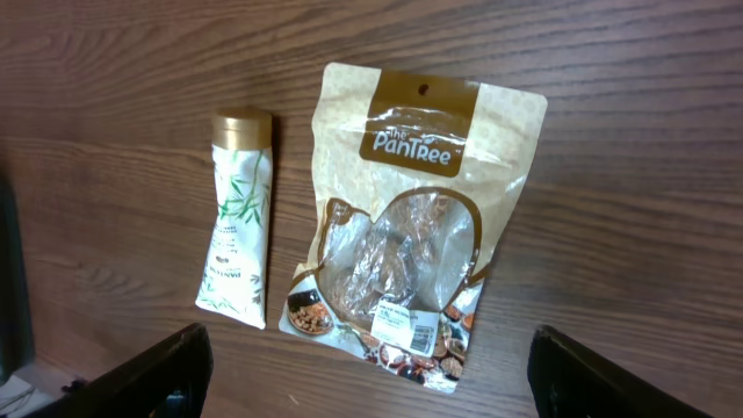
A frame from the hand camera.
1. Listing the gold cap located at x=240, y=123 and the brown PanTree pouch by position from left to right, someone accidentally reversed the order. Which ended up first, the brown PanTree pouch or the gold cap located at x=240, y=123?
The brown PanTree pouch
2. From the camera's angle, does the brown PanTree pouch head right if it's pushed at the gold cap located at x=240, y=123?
No
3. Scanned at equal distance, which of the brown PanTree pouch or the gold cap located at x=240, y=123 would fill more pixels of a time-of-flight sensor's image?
The brown PanTree pouch
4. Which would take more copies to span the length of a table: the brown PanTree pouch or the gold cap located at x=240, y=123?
The gold cap
